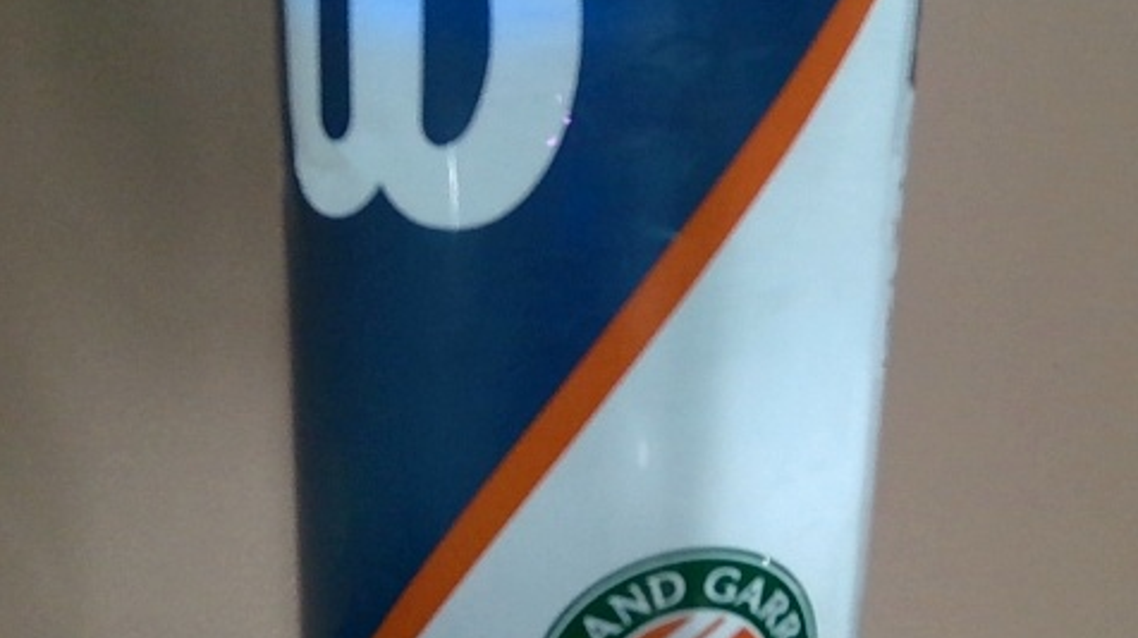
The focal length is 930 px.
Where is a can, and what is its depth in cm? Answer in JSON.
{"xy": [601, 3], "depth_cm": 7.7}
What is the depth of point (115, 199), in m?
0.234
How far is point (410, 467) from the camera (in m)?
0.087
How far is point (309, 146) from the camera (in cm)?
8.8
